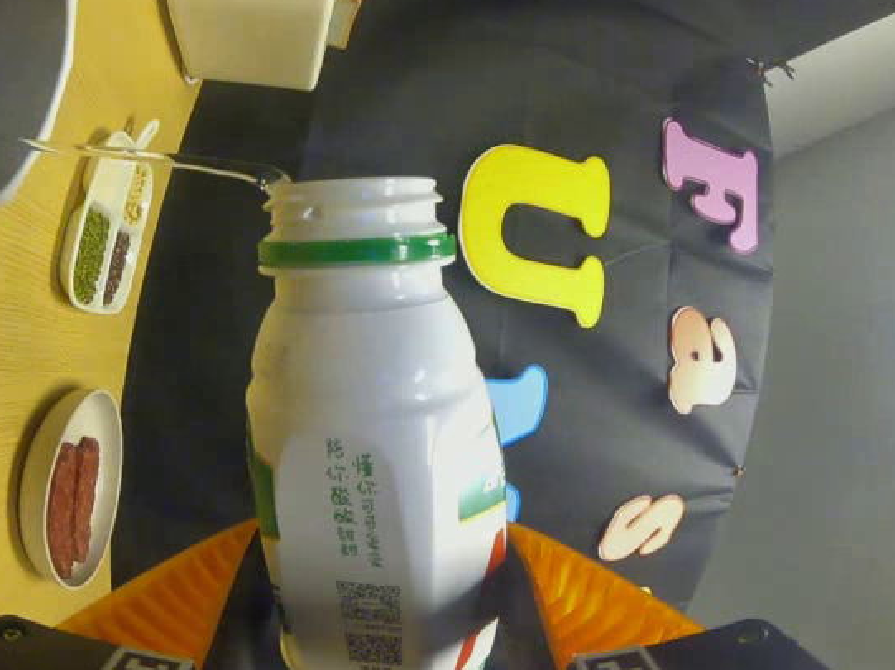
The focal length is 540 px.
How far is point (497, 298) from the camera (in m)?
0.85
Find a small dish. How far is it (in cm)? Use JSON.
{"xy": [85, 414], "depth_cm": 43.5}
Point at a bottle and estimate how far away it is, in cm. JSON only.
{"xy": [379, 480], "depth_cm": 8.6}
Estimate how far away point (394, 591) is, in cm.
9.0
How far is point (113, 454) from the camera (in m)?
0.50
